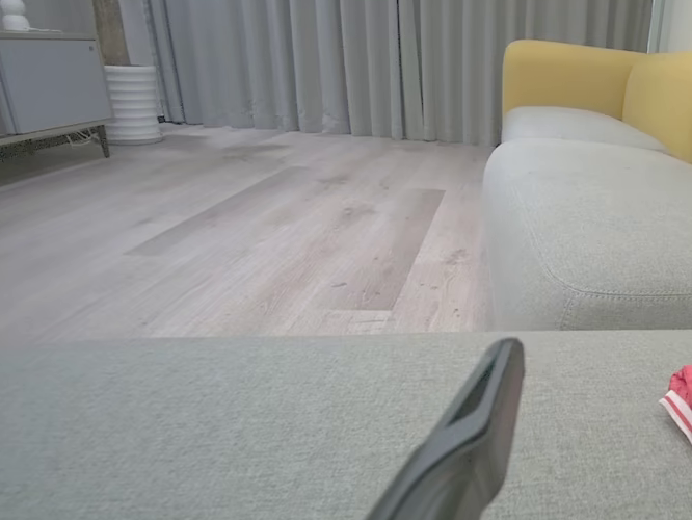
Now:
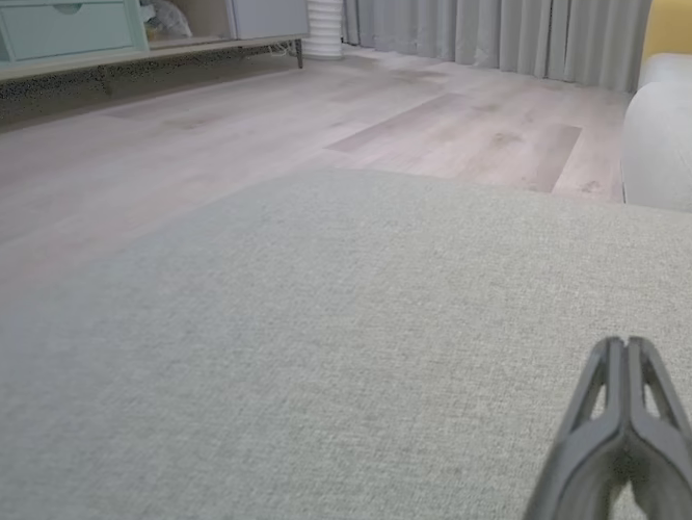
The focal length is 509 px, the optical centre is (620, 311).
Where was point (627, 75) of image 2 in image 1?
[491, 128]
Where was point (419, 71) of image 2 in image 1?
[255, 145]
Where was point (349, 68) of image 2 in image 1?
[169, 150]
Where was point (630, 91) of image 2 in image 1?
[492, 147]
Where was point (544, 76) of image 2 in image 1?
[403, 137]
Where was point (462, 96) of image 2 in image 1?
[307, 169]
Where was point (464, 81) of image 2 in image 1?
[310, 152]
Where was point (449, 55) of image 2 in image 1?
[292, 124]
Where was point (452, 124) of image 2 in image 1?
[292, 203]
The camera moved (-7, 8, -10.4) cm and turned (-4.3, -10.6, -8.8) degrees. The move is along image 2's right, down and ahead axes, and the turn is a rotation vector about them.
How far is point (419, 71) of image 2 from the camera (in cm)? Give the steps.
Same point in image 1: (255, 145)
Lens distortion: too large to triangulate
Depth by eye ~ 294.5 cm
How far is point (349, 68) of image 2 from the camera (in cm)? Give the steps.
Same point in image 1: (169, 150)
Lens distortion: too large to triangulate
Depth by eye ~ 270.4 cm
